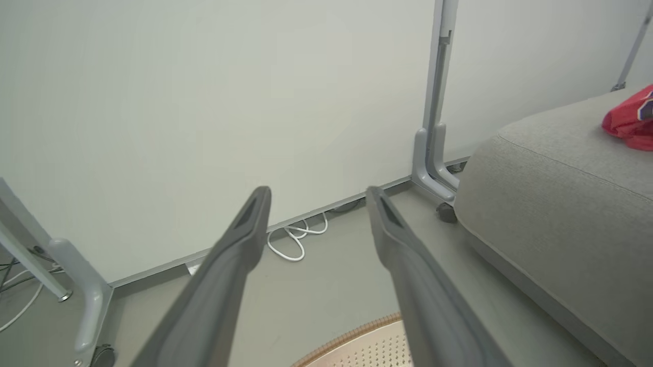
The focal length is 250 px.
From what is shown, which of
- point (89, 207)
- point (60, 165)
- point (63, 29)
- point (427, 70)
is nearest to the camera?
point (63, 29)

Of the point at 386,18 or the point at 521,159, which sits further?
the point at 386,18

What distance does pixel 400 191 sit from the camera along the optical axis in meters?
0.91

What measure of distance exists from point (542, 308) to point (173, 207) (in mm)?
804

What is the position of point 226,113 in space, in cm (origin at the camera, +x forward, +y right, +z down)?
(52.6, -21.3, -13.1)

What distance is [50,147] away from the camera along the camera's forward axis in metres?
0.43

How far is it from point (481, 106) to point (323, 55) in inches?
23.53

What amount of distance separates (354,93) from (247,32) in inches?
10.93

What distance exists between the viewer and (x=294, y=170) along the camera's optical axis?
25.85 inches

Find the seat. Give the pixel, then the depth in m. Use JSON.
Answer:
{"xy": [560, 204], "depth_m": 0.376}

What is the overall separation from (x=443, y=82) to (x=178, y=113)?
2.263 feet

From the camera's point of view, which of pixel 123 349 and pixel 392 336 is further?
pixel 123 349

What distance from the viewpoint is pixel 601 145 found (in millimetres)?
372

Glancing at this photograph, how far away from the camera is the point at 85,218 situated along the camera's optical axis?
0.51 meters

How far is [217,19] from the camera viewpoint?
1.463ft

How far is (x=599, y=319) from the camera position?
349mm

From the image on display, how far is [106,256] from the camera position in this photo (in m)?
0.56

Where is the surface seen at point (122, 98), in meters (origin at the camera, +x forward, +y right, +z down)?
(0.441, -0.374, -0.141)
